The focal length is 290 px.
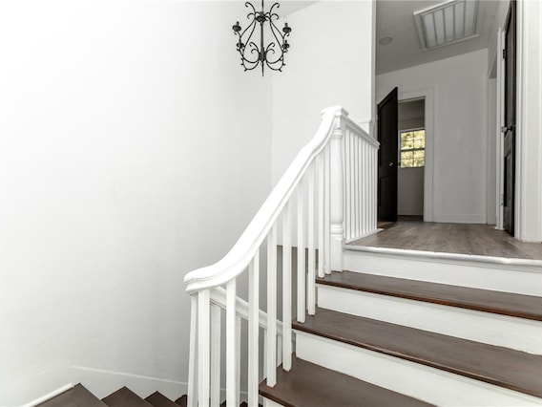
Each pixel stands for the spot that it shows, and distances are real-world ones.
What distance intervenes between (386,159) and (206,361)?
3.72 m

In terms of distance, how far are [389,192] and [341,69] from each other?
6.48 ft

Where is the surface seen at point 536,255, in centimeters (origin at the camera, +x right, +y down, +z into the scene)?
(131, 26, 138)

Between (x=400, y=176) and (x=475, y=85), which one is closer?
(x=475, y=85)

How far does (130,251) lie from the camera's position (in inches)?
73.4

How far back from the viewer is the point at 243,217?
2.80m

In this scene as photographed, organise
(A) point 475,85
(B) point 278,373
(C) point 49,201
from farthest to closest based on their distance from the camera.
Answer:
1. (A) point 475,85
2. (C) point 49,201
3. (B) point 278,373

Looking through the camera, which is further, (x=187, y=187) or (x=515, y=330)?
(x=187, y=187)

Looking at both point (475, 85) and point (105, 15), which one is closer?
point (105, 15)

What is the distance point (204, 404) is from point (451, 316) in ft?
3.41

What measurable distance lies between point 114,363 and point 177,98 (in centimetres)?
180

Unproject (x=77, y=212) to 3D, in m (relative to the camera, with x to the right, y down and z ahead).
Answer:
(-1.06, 0.05, 1.63)

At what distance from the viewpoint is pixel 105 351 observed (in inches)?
68.1

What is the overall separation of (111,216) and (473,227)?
3.45 meters

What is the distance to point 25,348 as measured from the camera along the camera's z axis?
1.44 meters

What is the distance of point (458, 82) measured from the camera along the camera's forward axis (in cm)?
420

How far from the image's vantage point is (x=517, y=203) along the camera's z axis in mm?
2106

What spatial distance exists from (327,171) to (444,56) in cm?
399

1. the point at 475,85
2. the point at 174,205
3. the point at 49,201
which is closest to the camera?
the point at 49,201

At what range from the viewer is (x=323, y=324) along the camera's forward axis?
135cm

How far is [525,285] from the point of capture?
1.26 m

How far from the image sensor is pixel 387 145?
405cm

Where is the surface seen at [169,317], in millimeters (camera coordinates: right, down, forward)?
(-717, 808, 2085)
